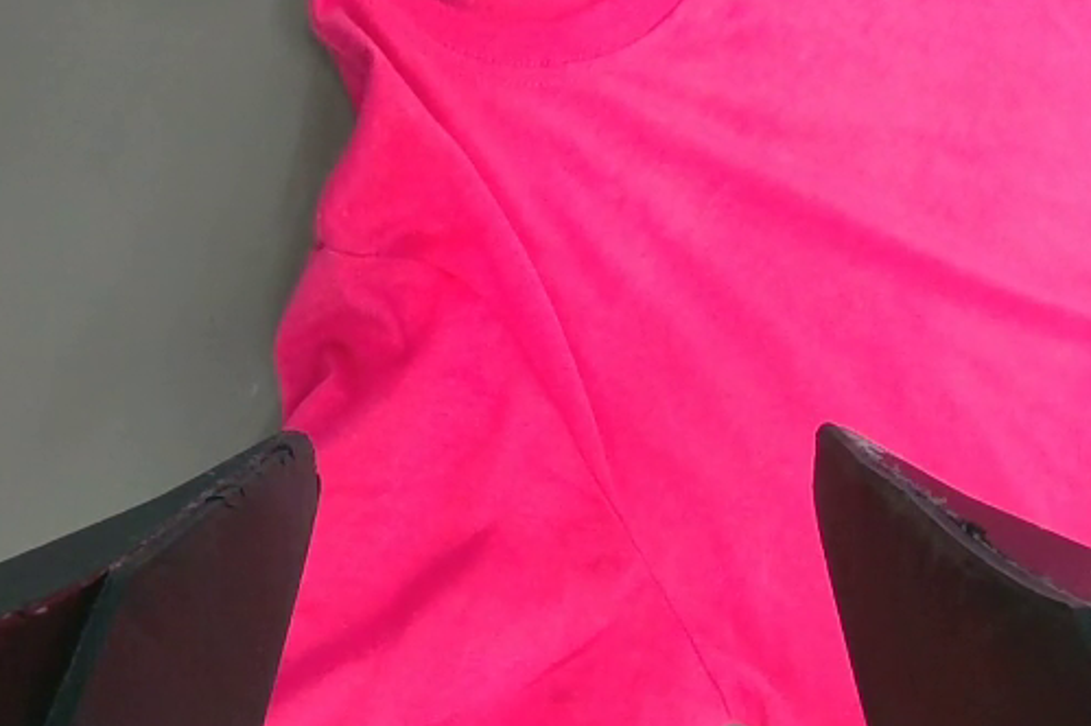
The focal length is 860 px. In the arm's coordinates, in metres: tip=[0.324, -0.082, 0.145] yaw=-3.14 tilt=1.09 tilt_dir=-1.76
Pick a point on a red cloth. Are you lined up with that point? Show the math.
Red cloth: pixel (847, 125)
Going straight down, the gripper lands at: (432, 471)
Error right in the image ~ 0.157 m
Error up in the image ~ 0.134 m
Image right, in the arm's axes = (cos(yaw), sin(yaw)) = (cos(-3.14), sin(-3.14)) = (-1.000, -0.002)
Image up, in the arm's axes = (-sin(yaw), cos(yaw)) = (0.002, -1.000)
Move = error right * image right + error up * image up = 0.157 * (-1.000, -0.002) + 0.134 * (0.002, -1.000) = (-0.157, -0.134) m
New position = tip + move = (0.324, -0.082) + (-0.157, -0.134) = (0.167, -0.216) m
Length of the move = sqrt((-0.157)**2 + (-0.134)**2) = 0.206 m
Lined up (within 0.02 m)? 0.206 >= 0.02, so no
